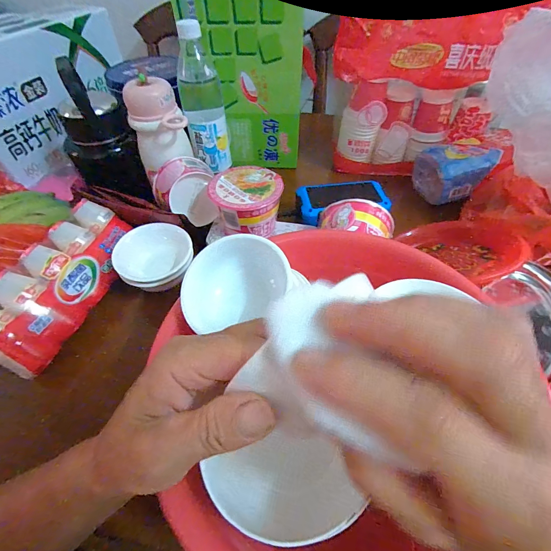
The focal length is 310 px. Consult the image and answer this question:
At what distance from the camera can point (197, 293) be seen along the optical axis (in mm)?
272

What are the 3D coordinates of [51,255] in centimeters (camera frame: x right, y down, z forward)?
(-26.2, -2.3, 36.4)

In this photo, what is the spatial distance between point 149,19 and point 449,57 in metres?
0.880

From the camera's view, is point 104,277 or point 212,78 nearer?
point 104,277

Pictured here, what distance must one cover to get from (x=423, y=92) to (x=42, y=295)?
64.3 centimetres

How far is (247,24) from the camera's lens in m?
0.455

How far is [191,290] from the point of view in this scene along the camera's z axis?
273 millimetres

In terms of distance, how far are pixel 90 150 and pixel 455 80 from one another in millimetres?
567

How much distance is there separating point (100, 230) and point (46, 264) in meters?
0.080

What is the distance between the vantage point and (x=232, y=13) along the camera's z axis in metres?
0.447

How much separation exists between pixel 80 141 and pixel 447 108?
59.1 centimetres

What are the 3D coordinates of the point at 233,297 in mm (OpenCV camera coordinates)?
(-36, 19, 270)

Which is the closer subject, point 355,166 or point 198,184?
point 198,184

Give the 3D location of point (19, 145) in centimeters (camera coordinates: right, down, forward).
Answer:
(-44.0, -22.4, 53.7)

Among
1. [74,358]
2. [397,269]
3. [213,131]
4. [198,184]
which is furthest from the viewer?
[213,131]

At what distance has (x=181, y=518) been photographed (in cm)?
18.8

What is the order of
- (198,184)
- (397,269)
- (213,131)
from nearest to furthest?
(397,269) < (198,184) < (213,131)

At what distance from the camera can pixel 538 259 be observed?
1.385ft

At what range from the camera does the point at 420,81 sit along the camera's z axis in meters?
0.481

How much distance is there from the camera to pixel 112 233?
42.1 cm

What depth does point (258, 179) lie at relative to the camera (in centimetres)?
42.8

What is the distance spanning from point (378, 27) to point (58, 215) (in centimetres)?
54.4

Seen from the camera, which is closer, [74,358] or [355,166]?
[74,358]
